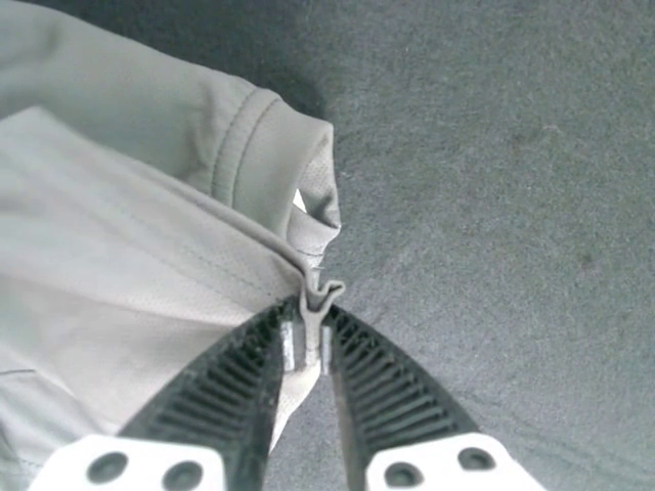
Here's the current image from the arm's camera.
Query: Compute the norm of the vector from the spot at (340, 365) to the spot at (576, 39). (Unit: m) Format: JSON
Result: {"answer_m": 0.159}
Query: Compute the norm of the vector from the spot at (550, 44) to the spot at (25, 238). (Unit: m) Format: JSON
Result: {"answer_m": 0.202}
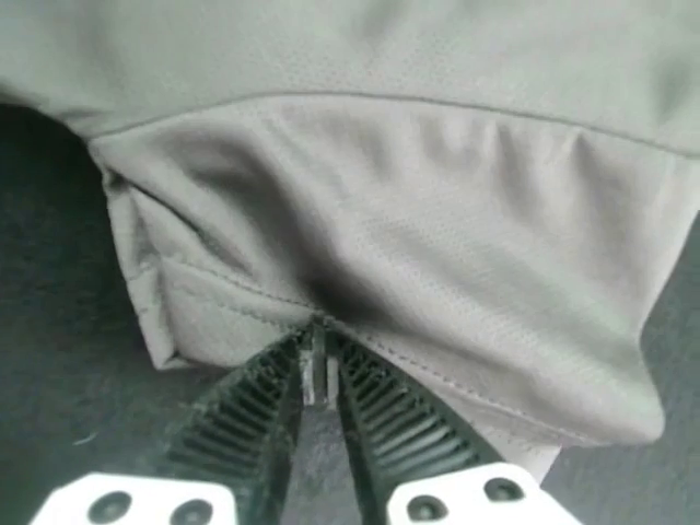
Query: Compute the norm of the vector from the spot at (386, 224) to the spot at (28, 299). (Unit: m) Format: JSON
Result: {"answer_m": 0.090}
Query: Compute the norm of the vector from the spot at (114, 216) to the spot at (124, 337). (Unit: m) Format: JSON
Result: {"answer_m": 0.030}
